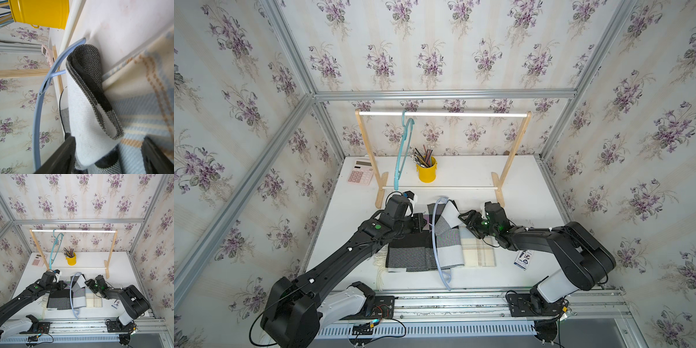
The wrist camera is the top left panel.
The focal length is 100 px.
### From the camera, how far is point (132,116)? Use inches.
It's roughly 3.7 in from the lens.

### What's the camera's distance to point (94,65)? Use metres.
Close to 0.133 m.

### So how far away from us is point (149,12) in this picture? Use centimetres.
Point (149,12) sits about 7.2 cm away.

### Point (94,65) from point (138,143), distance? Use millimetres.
About 100 mm, straight-line.

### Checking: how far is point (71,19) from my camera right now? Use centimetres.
Approximately 23.3 cm.

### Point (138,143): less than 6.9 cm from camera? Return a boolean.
False

